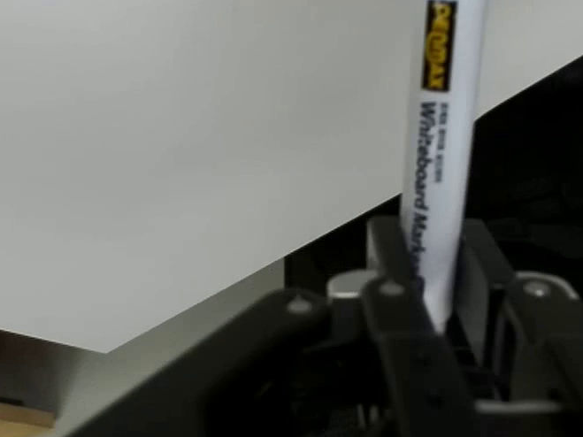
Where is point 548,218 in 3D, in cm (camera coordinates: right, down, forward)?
(22.7, -0.1, 56.8)

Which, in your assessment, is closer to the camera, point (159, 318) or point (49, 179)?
point (49, 179)

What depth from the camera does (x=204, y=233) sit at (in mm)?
530

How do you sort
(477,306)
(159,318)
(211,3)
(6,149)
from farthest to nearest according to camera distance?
(159,318)
(6,149)
(211,3)
(477,306)

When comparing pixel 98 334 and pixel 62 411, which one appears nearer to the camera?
pixel 98 334

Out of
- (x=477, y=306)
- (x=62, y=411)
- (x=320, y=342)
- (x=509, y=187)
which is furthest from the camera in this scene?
(x=62, y=411)

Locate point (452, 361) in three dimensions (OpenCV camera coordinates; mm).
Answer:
(24, 21, 98)

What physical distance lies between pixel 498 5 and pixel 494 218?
0.287 meters

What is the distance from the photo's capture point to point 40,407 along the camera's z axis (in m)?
1.422

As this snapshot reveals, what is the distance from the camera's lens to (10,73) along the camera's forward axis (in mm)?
366

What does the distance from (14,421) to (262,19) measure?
4.104 feet

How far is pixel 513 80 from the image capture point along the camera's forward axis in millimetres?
374

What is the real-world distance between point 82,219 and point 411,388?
45.3 centimetres

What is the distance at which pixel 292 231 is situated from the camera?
525 mm

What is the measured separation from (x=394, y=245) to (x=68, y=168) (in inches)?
13.58

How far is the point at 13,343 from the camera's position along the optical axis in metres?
1.505

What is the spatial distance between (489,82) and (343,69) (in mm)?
87

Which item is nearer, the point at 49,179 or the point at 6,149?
the point at 6,149

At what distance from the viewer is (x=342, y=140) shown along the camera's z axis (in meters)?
0.421

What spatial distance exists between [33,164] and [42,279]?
19.0 cm

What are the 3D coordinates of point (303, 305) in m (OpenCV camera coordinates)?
(0.002, 0.016, 0.120)

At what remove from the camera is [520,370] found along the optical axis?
11.7 centimetres

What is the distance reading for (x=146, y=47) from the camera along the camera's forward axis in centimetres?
34.9
